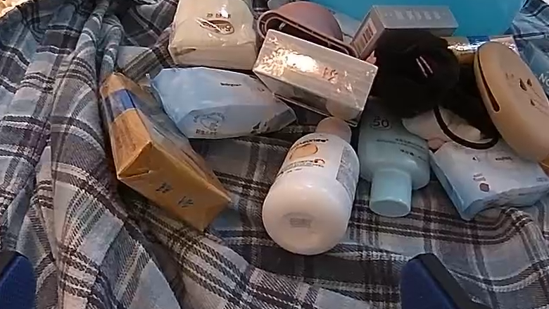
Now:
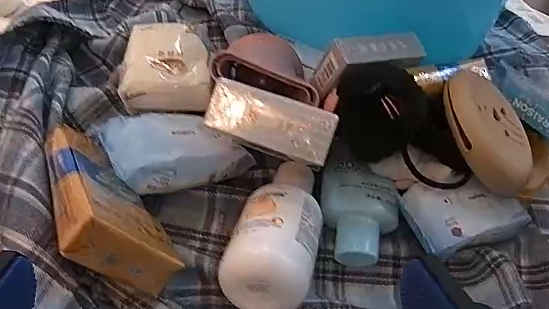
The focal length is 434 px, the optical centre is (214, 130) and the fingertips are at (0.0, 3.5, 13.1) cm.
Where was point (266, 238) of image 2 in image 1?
[309, 176]
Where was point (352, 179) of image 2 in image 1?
[387, 136]
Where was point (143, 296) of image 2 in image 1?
[189, 230]
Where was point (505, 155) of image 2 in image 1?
[531, 122]
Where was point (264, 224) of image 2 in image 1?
[307, 164]
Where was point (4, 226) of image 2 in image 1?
[57, 161]
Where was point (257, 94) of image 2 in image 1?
[303, 44]
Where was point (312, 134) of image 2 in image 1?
[354, 81]
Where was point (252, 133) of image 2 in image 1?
[298, 79]
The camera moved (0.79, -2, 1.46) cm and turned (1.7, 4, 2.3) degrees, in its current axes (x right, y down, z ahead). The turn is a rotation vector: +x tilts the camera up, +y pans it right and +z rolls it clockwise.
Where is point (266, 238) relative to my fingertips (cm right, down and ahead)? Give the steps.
Same point in image 1: (309, 176)
Lens distortion: small
With the camera's turn undone = (309, 176) rotated by (-1.7, -4, -2.3) degrees = (280, 185)
Disparity in y = 185 − 238 = -53 px
Pixels from centre = 185 − 130 = 55 px
Depth = (focal length × move down − pixels from centre × move ahead) / disparity = (434 × (-2) − 55 × 1.46) / (-53) = (-868 − 80.3) / (-53) = -948.3 / (-53) = 17.9 cm
Right of the camera ≈ 2.2 cm
Down from the camera ≈ 4.6 cm
From the fingertips = (right, down, depth) − fingertips = (2.2, 4.6, 17.9) − (0.0, 3.5, 13.1) = (2.2, 1.1, 4.8) cm
Is that point where the fingertips would close? no
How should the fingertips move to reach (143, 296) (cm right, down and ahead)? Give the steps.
Same point in image 1: (189, 230)
Lens distortion: too large to triangulate
Estimated depth ≈ 17.8 cm
Right of the camera ≈ -3.1 cm
Down from the camera ≈ 7.3 cm
From the fingertips = (right, down, depth) − fingertips = (-3.1, 7.3, 17.8) − (0.0, 3.5, 13.1) = (-3.1, 3.8, 4.7) cm
Is that point where the fingertips would close? no
